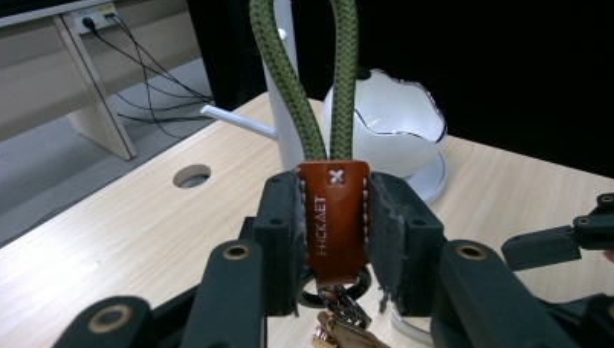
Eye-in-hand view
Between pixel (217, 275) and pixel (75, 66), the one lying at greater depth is pixel (75, 66).
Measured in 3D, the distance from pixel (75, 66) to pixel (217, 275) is 1.601 m.
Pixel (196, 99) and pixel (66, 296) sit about 1.881 m from each other.
